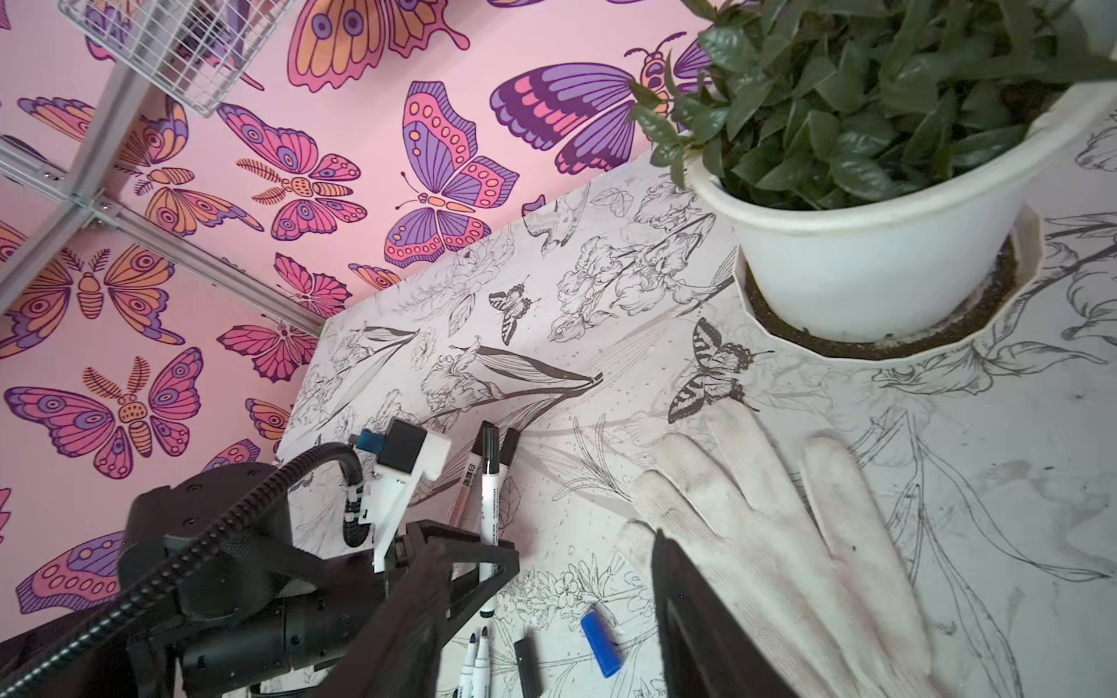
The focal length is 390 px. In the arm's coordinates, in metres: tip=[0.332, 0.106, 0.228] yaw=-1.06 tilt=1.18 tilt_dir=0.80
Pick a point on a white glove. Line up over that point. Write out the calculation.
White glove: at (816, 594)
Going straight down, the gripper lands at: (754, 617)
Offset right in the image ≈ 0.037 m
Offset up in the image ≈ 0.008 m
Image right, in the arm's axes = (cos(yaw), sin(yaw)) = (cos(-1.06), sin(-1.06)) = (0.489, -0.872)
Image up, in the arm's axes = (-sin(yaw), cos(yaw)) = (0.872, 0.489)
Move = offset right * image right + offset up * image up = 0.037 * (0.489, -0.872) + 0.008 * (0.872, 0.489) = (0.025, -0.028) m
Target = tip + move = (0.332, 0.106) + (0.025, -0.028) = (0.357, 0.078) m
Distance to move = sqrt(0.025^2 + (-0.028)^2) = 0.038 m
Lined up before the move (within 0.02 m)? 0.038 >= 0.02, so no
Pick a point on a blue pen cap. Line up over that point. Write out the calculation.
Blue pen cap: at (595, 631)
Going straight down, the gripper lands at: (754, 617)
Offset right in the image ≈ -0.103 m
Offset up in the image ≈ -0.005 m
Image right, in the arm's axes = (cos(yaw), sin(yaw)) = (cos(-1.06), sin(-1.06)) = (0.489, -0.872)
Image up, in the arm's axes = (-sin(yaw), cos(yaw)) = (0.872, 0.489)
Move = offset right * image right + offset up * image up = -0.103 * (0.489, -0.872) + (-0.005) * (0.872, 0.489) = (-0.055, 0.087) m
Target = tip + move = (0.332, 0.106) + (-0.055, 0.087) = (0.277, 0.193) m
Distance to move = sqrt((-0.055)^2 + 0.087^2) = 0.103 m
Lined up before the move (within 0.02 m)? 0.103 >= 0.02, so no
